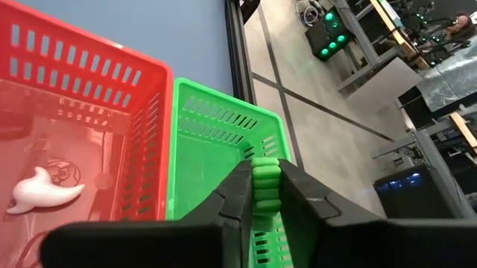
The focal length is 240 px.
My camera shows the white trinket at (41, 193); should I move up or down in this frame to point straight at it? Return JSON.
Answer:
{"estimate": "down"}
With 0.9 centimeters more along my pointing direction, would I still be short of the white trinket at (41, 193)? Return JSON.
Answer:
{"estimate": true}
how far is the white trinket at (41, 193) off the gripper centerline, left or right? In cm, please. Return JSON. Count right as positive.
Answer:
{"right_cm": -12.2}
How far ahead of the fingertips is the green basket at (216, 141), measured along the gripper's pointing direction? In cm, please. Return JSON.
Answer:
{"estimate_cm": 13.2}
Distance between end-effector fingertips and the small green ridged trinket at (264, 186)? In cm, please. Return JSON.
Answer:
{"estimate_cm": 1.3}
